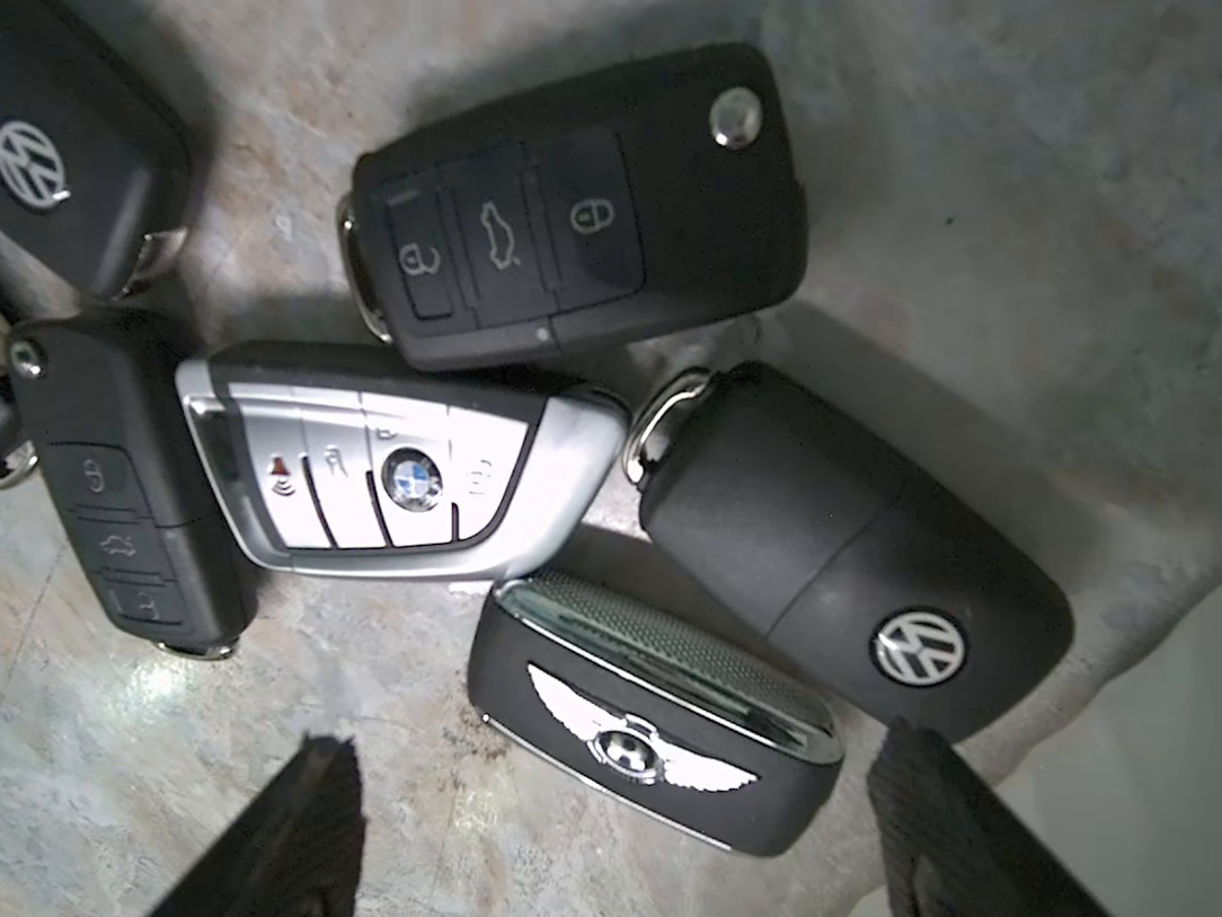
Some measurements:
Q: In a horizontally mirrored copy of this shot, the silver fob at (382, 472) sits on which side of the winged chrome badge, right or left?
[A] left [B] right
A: B
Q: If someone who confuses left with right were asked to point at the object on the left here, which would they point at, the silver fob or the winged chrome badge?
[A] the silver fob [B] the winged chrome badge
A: B
